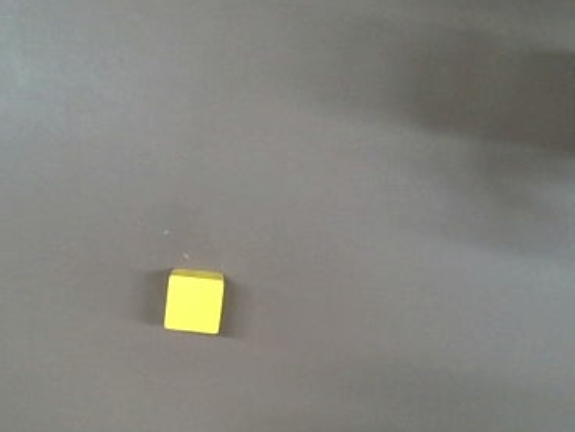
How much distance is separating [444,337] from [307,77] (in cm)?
28.5

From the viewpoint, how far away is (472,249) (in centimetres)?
60.7

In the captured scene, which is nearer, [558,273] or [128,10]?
[128,10]

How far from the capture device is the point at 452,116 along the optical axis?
0.60 meters

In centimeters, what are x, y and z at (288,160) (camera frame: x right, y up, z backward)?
(-0.1, 5.2, -58.3)

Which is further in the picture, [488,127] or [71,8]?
[488,127]

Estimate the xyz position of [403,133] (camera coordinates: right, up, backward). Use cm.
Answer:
(10.9, 7.7, -59.4)

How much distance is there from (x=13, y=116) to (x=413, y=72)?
0.38 metres

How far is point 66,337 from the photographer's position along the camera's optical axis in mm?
568

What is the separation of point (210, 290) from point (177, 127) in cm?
15.9

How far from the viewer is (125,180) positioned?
0.57 metres

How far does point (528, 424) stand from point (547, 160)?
0.857ft

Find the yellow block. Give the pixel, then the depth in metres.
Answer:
(194,301), 0.526 metres

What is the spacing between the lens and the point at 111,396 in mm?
576

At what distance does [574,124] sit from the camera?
0.61 metres

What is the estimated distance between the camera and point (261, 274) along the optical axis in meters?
0.59

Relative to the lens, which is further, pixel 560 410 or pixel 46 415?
pixel 560 410

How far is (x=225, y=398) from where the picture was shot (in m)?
0.59
